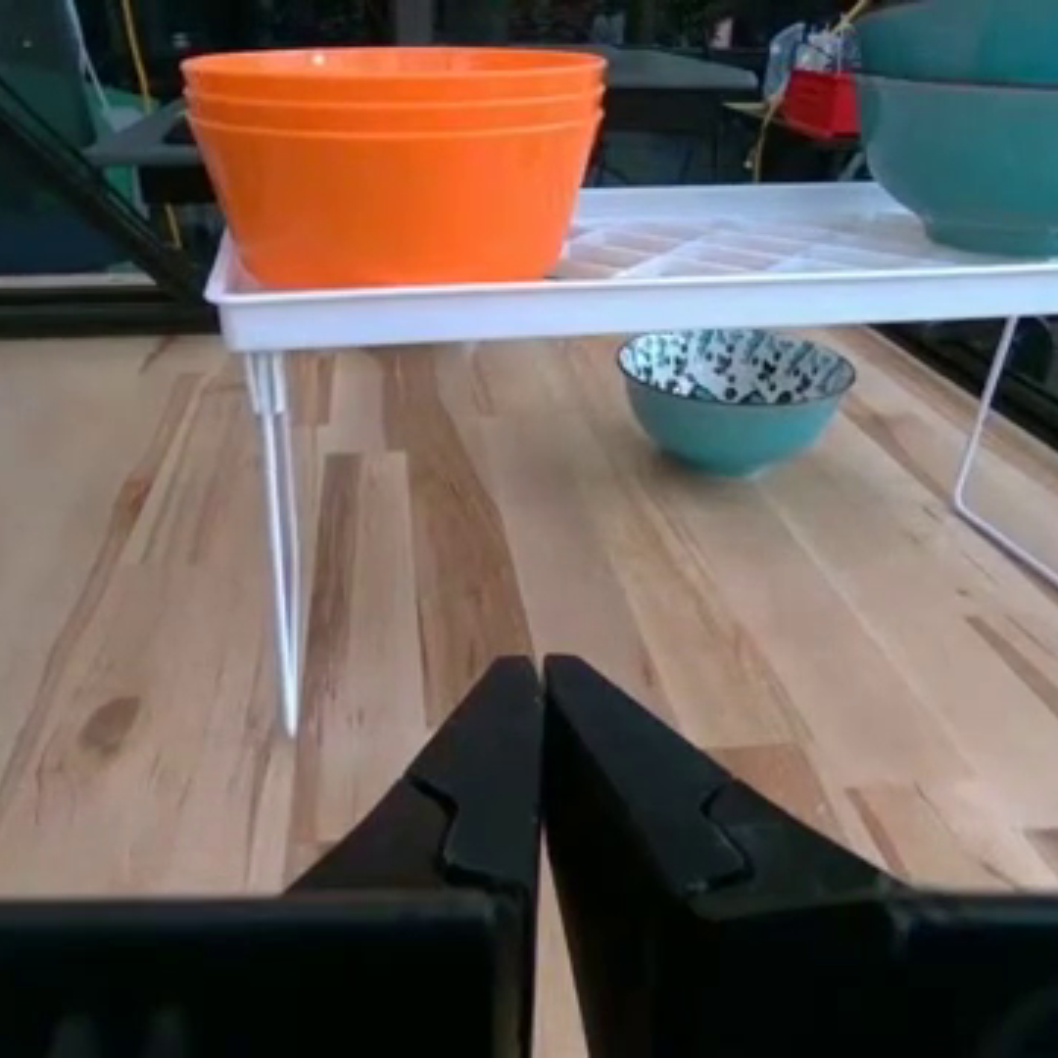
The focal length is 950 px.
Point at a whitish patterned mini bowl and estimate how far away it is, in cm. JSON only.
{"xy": [774, 377], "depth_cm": 51.3}
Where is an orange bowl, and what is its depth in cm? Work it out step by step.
Location: (362, 207)
Edge pixels: (223, 203), (575, 198)
Apparent span = sqrt((575 - 223)^2 + (203 - 198)^2) = 352 px
Real span ≈ 10.3 cm
Distance from the camera = focal length * real span / apparent span = 950 * 10.3 / 352 = 27.8 cm
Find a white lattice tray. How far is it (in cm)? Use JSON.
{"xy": [839, 274], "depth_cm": 27.4}
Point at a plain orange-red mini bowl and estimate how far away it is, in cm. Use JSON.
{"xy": [474, 116], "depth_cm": 25.2}
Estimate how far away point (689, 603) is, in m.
0.40
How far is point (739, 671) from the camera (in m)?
0.36
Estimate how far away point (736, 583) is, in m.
0.41
